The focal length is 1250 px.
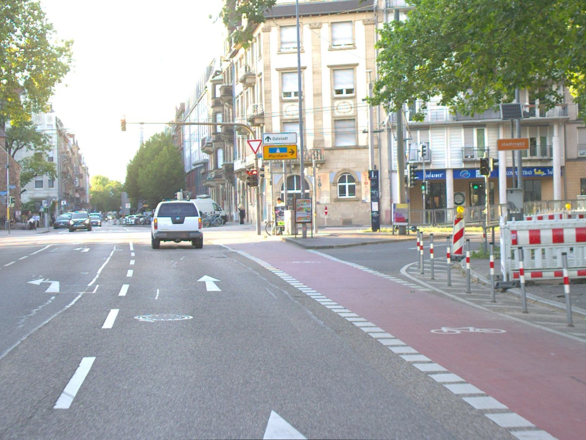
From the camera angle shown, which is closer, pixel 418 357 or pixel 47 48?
pixel 418 357

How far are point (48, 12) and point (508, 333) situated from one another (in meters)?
45.9

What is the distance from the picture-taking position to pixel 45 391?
1011cm

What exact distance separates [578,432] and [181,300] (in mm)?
11825

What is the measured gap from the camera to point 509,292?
70.6 ft

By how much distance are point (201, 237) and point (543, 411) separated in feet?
125

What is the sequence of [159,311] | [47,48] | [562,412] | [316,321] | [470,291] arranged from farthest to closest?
1. [47,48]
2. [470,291]
3. [159,311]
4. [316,321]
5. [562,412]

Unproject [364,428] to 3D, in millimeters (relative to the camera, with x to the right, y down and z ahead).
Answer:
(487, 1400, 8503)

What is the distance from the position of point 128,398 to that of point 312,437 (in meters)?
2.15

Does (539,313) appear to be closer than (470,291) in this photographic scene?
Yes

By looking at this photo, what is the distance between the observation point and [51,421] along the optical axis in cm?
883

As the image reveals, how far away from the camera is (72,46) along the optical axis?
60.0 meters

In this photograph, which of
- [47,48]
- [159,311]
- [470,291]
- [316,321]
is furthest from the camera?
[47,48]

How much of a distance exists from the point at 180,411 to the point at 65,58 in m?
51.3

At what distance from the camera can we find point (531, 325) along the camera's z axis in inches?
619

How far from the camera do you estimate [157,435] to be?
8.26 metres

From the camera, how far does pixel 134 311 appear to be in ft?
57.1

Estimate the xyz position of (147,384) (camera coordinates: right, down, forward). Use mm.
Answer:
(-1226, 1372, 10557)

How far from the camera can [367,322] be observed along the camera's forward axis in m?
16.0

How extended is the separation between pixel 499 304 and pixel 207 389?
31.6 ft

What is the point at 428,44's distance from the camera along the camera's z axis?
44306 mm

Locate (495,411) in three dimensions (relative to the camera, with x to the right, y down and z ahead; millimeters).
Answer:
(1495, 1404, 9280)

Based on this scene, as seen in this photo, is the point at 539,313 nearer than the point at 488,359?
No
